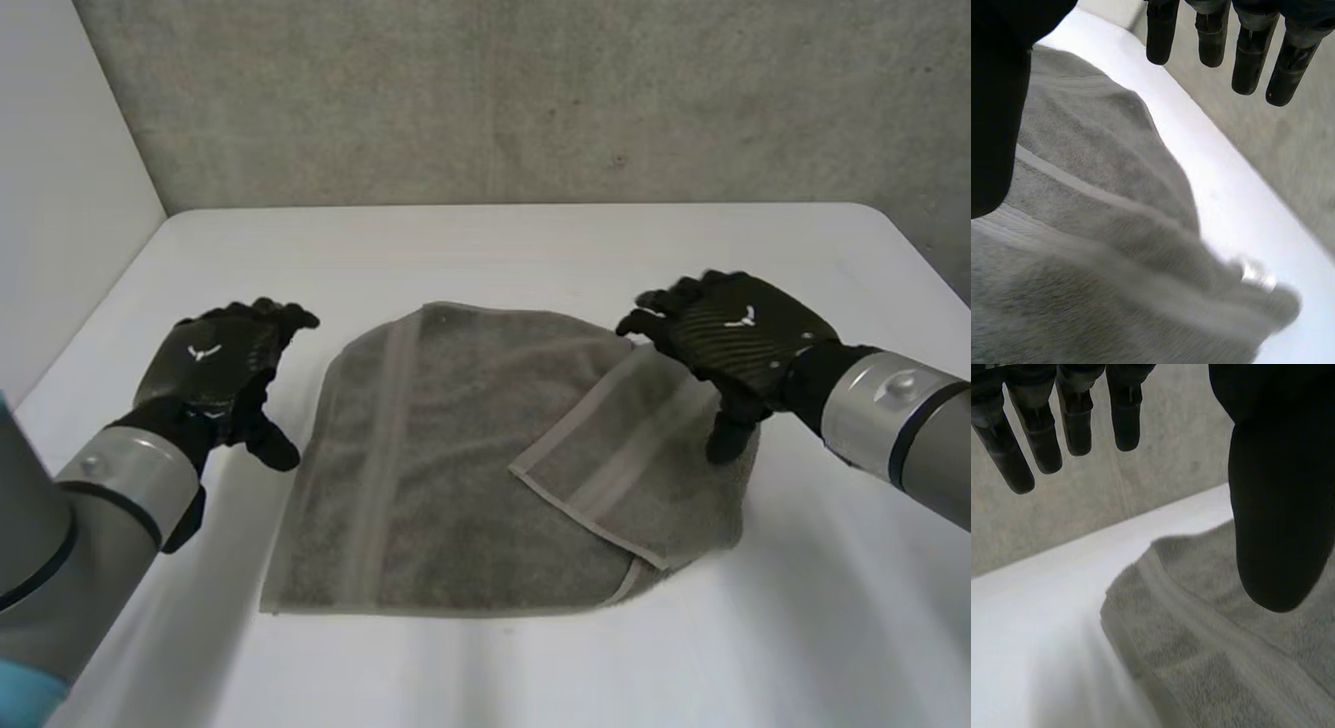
A straight line from the white table @ (x=982, y=652) to the spot at pixel (x=1232, y=613) would be 12 inches long.
Looking through the camera, the white table @ (x=982, y=652) is about 14 inches away.
The spot at pixel (x=996, y=503) is at a depth of 25 inches.
Taking depth into account, the spot at pixel (x=1226, y=433) and the spot at pixel (x=1210, y=714) are 30 inches apart.
